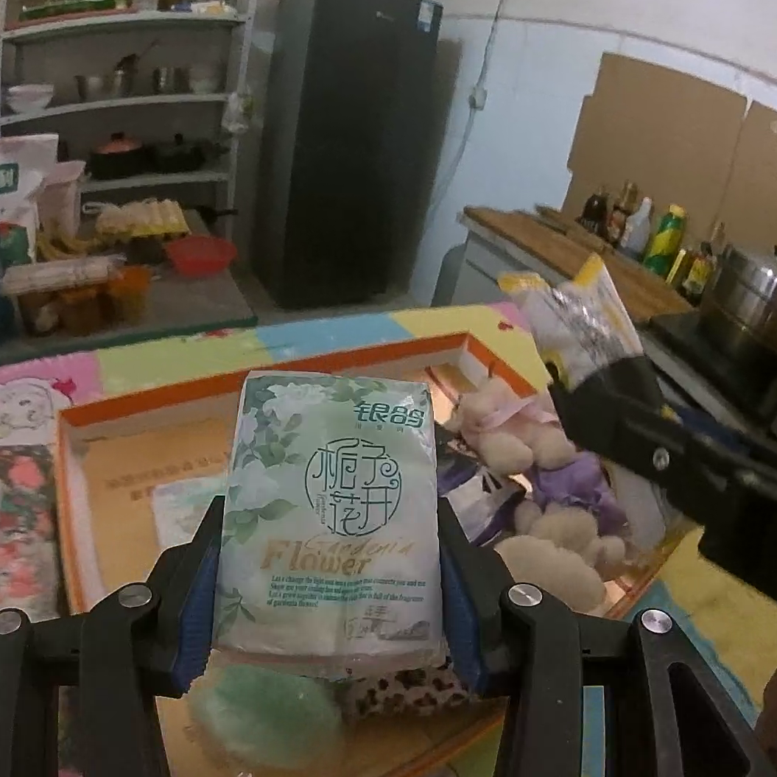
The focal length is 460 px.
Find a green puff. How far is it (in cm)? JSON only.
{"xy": [271, 719], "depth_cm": 11.8}
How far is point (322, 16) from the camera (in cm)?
125.6
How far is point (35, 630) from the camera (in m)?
0.062
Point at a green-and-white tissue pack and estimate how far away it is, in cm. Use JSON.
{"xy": [328, 579], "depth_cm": 9.0}
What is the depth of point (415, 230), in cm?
210.3
